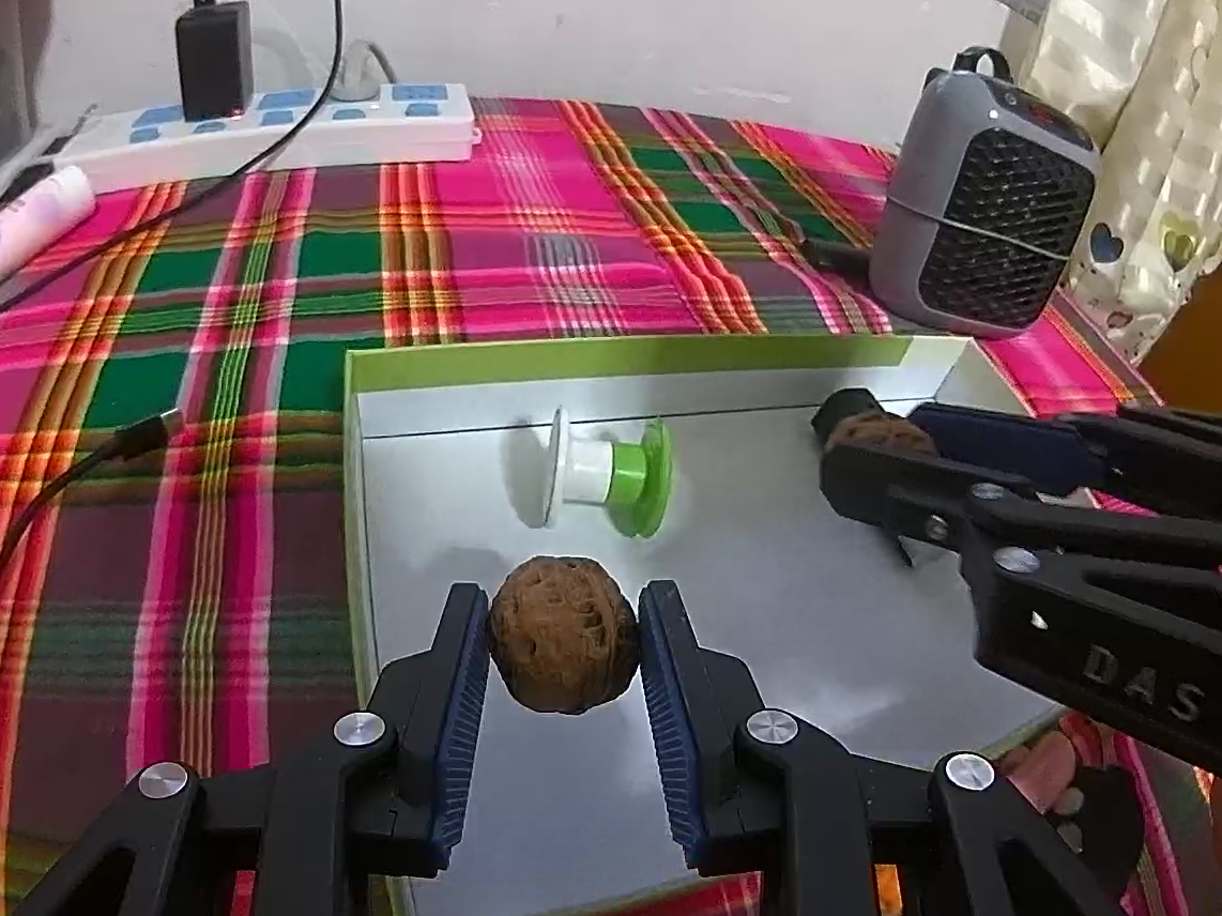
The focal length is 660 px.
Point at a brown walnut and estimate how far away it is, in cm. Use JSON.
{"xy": [560, 646], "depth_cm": 10.6}
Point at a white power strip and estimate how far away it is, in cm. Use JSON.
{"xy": [315, 137], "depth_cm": 31.3}
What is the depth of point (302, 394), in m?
0.206
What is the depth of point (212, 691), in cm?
13.6
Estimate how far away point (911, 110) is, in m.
0.552
